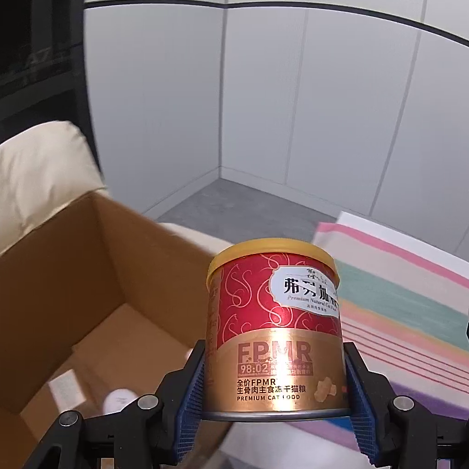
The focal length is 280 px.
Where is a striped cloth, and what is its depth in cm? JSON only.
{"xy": [407, 294], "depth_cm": 46.7}
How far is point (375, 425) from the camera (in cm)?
6.9
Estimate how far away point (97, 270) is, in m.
0.353
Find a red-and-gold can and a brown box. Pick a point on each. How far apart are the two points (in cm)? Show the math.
Red-and-gold can: at (274, 360), depth ≈ 8.3 cm
Brown box: at (100, 292), depth ≈ 37.3 cm
Difference in the image plane ≈ 26.4 cm
Depth difference = 37.3 - 8.3 = 29.0 cm
Total distance = √(difference in the image plane² + depth difference²) = √(26.4² + 29.0²) = 39.2 cm
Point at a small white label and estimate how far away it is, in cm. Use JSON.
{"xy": [304, 288], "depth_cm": 9.6}
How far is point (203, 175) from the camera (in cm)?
147.1
